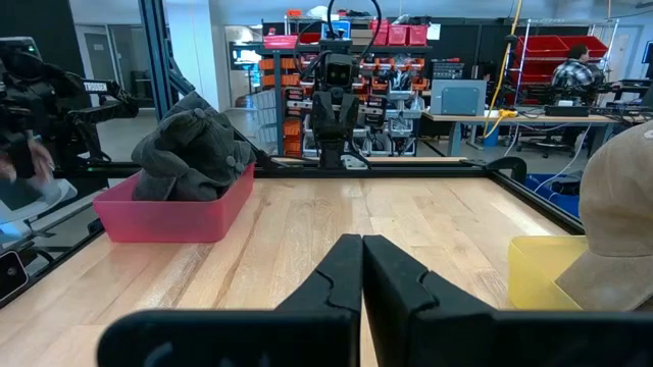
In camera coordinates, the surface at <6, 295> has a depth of 14.0 in.
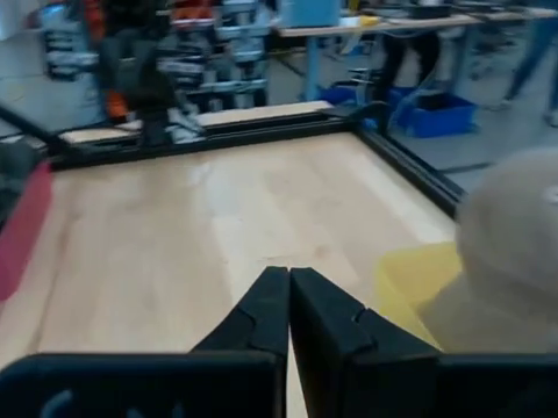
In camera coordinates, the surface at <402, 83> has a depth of 126.1 in.
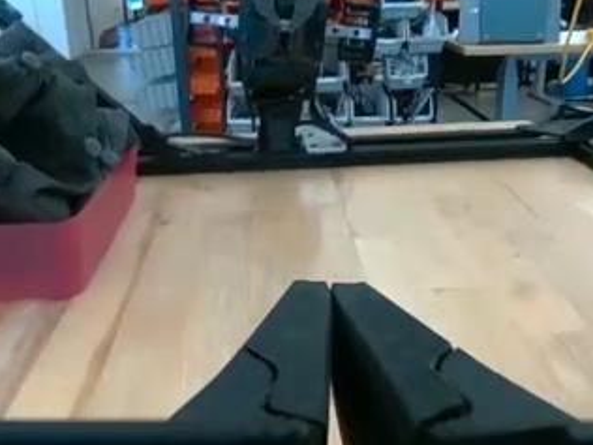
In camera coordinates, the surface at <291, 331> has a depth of 3.2 in.
